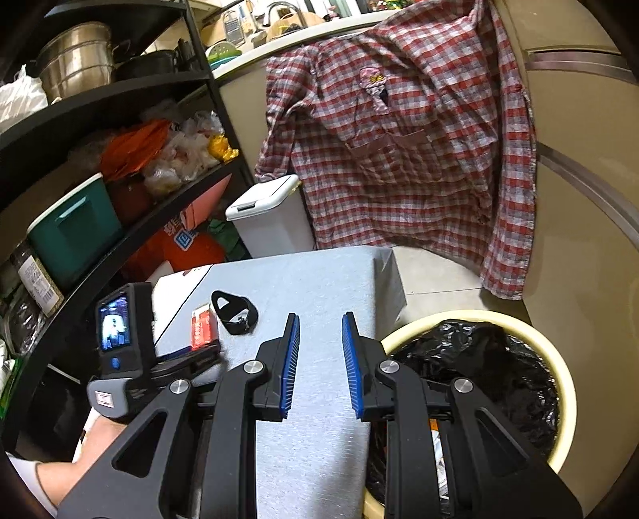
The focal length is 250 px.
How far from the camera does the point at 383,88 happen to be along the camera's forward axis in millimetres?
530

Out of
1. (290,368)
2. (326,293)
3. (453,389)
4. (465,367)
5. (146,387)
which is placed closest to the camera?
(453,389)

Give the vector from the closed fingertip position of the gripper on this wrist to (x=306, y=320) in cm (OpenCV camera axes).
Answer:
(-1.8, 4.0, 18.3)

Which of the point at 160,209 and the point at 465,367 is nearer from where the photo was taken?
the point at 465,367

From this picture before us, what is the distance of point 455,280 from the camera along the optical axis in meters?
0.681

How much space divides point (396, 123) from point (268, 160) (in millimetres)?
443

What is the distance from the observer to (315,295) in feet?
1.141

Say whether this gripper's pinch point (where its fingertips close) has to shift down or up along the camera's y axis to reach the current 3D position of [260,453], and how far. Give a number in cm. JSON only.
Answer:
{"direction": "down", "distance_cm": 15.0}

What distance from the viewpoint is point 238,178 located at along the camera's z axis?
2.829ft

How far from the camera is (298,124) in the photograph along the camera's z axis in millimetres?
709

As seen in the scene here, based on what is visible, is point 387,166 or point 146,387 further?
point 387,166

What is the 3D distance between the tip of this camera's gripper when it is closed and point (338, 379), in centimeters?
13.5

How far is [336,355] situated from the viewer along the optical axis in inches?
10.16

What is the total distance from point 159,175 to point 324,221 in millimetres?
576

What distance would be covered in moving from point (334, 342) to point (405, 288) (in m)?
0.522

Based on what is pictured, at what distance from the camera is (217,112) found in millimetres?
706

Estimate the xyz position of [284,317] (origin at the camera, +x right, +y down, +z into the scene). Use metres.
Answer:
(-0.049, 0.075, 0.328)

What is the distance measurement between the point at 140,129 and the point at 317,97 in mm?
535

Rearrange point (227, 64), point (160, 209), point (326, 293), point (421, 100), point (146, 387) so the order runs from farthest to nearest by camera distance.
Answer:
1. point (227, 64)
2. point (160, 209)
3. point (421, 100)
4. point (326, 293)
5. point (146, 387)

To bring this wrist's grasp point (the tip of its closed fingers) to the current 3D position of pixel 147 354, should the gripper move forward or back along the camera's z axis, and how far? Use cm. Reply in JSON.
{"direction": "forward", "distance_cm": 2.5}

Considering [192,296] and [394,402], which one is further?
[192,296]

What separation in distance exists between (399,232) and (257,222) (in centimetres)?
48.5

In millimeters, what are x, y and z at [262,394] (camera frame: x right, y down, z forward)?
(-18, 43, 70)

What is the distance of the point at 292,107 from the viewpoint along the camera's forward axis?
64.8 centimetres

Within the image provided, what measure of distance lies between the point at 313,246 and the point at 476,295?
59.7cm

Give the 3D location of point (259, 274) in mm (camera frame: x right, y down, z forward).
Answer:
(-109, 22, 431)

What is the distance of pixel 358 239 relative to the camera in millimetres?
913
